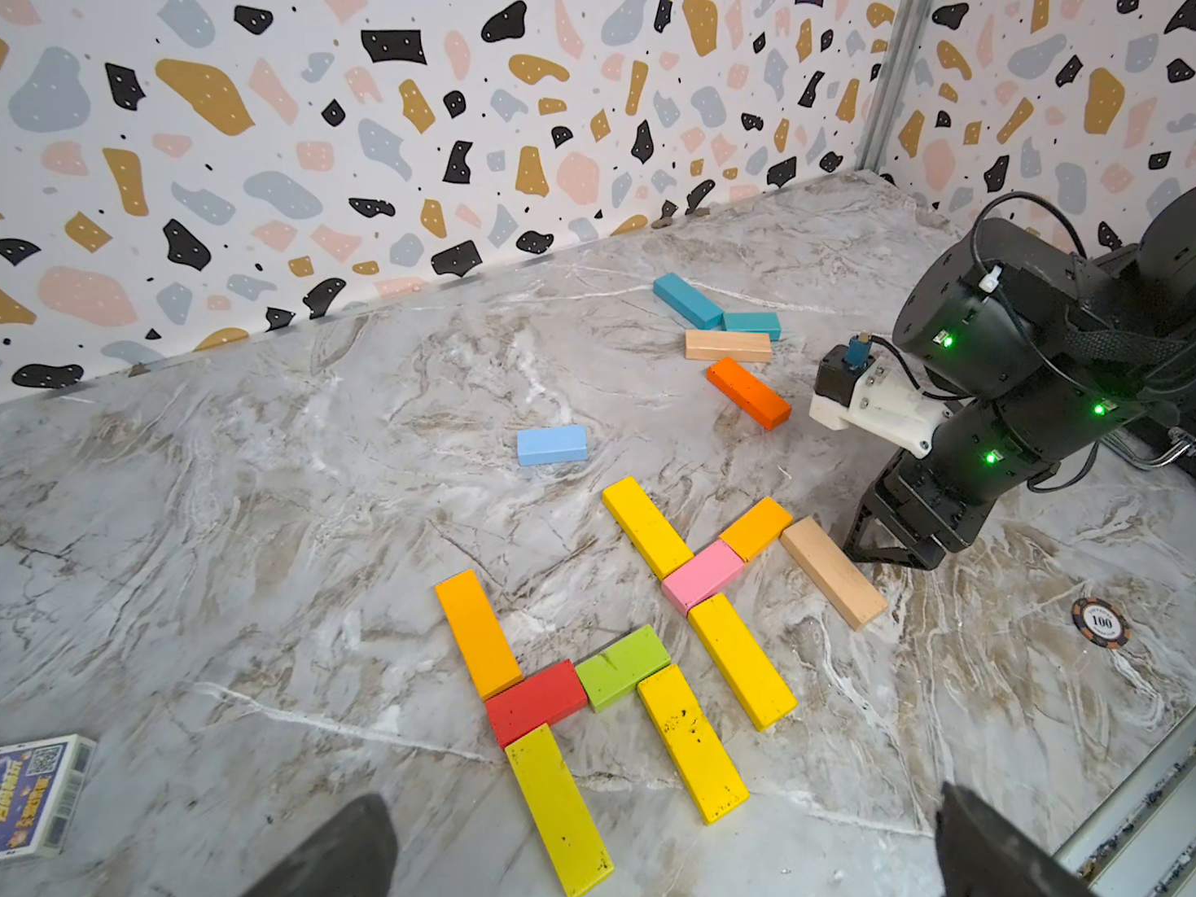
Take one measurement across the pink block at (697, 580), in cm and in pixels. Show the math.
Actual size ≈ 6.0 cm
Edges: (672, 601), (734, 552)
Apparent size = √((734 − 672)² + (601 − 552)²) = 79 px
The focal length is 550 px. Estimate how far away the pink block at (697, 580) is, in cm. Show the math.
Depth = focal length × actual size / apparent size = 550 × 6.0 / 79 = 41.8 cm
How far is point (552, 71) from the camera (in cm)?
56.9
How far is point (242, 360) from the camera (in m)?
0.53
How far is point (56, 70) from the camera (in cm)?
39.8
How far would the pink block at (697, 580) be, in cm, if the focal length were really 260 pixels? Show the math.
Depth = focal length × actual size / apparent size = 260 × 6.0 / 79 = 19.7 cm
